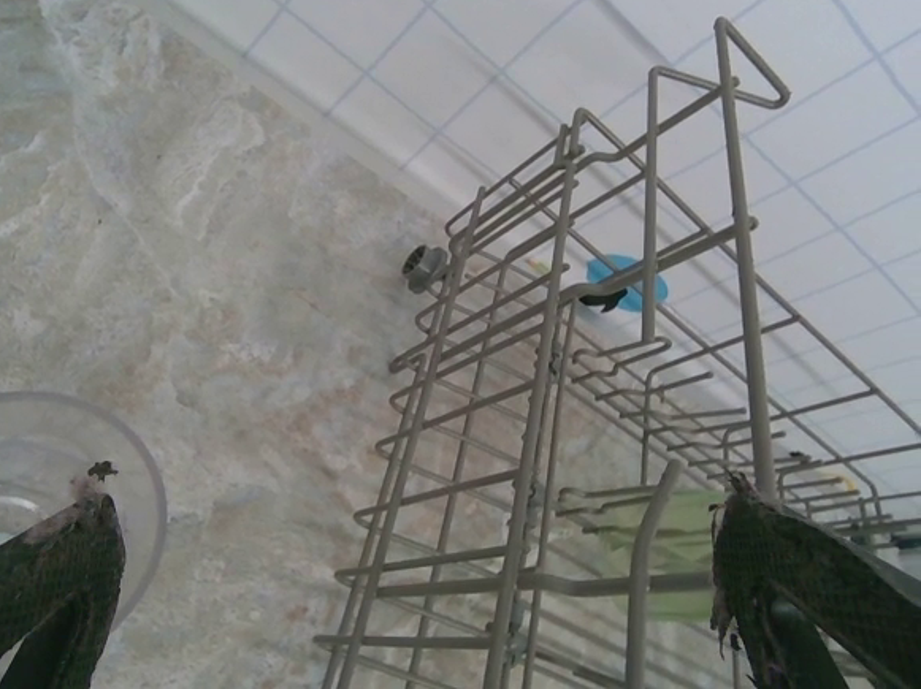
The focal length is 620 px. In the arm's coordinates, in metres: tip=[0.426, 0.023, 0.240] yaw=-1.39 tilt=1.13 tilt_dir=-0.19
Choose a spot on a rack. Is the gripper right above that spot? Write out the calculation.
Rack: pixel (485, 585)
Going straight down, the gripper lands at: (84, 616)
Error right in the image ≈ 0.093 m
Error up in the image ≈ 0.005 m
Image right, in the arm's axes = (cos(yaw), sin(yaw)) = (cos(-1.39), sin(-1.39)) = (0.180, -0.984)
Image up, in the arm's axes = (-sin(yaw), cos(yaw)) = (0.984, 0.180)
Move = error right * image right + error up * image up = 0.093 * (0.180, -0.984) + 0.005 * (0.984, 0.180) = (0.022, -0.091) m
Target = tip + move = (0.426, 0.023) + (0.022, -0.091) = (0.448, -0.068) m
Length of the move = sqrt(0.022^2 + (-0.091)^2) = 0.094 m
Lined up (within 0.02 m)? 0.094 >= 0.02, so no
